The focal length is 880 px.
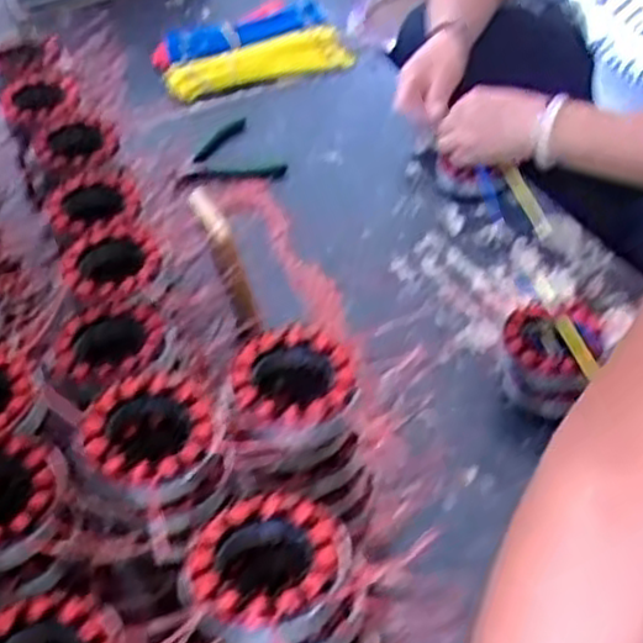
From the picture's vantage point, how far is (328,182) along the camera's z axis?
1022mm

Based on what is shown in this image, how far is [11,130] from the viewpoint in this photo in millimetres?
849

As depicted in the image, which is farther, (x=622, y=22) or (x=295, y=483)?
(x=622, y=22)

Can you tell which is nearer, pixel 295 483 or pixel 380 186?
pixel 295 483

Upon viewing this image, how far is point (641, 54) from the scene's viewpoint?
1024 millimetres

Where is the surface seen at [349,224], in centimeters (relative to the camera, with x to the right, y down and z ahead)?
(3.1, -10.6, 96.5)

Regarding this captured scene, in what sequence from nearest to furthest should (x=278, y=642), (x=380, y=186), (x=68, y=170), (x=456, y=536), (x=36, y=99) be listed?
(x=278, y=642)
(x=456, y=536)
(x=68, y=170)
(x=36, y=99)
(x=380, y=186)

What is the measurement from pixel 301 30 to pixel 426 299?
1.710ft

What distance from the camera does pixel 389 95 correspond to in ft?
3.56

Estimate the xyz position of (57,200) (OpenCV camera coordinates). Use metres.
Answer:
(-0.225, -0.103, 0.743)

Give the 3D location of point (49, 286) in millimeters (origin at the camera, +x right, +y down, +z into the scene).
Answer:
(-220, -28, 704)

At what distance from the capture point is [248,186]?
3.332ft

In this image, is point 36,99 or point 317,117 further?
point 317,117

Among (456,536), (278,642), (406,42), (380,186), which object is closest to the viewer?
(278,642)

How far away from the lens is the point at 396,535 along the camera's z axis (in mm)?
692

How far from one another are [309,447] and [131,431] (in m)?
0.12

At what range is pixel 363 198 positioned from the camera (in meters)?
1.00

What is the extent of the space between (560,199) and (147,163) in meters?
0.43

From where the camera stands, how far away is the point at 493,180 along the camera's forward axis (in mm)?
956

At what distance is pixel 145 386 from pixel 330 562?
0.18 m

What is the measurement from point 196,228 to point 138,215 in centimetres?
6.2

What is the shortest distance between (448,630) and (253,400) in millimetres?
181

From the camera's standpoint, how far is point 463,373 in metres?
0.81
